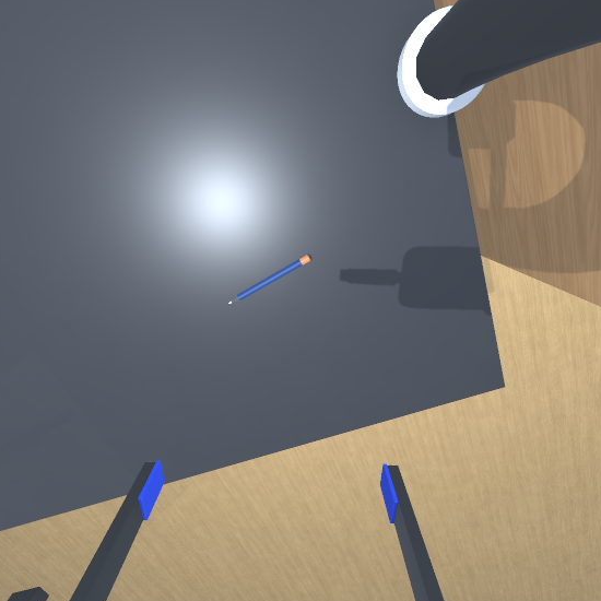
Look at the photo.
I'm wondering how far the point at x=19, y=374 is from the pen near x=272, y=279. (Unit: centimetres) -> About 42.3 centimetres, straight-line.
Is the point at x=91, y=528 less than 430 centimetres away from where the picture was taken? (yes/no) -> Yes
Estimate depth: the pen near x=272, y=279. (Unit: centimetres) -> Around 40.8 centimetres.
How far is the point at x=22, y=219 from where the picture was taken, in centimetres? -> The depth is 39.3 centimetres.
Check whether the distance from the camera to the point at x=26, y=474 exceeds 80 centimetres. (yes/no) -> No
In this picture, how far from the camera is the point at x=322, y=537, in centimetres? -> 181.2 centimetres, roughly.
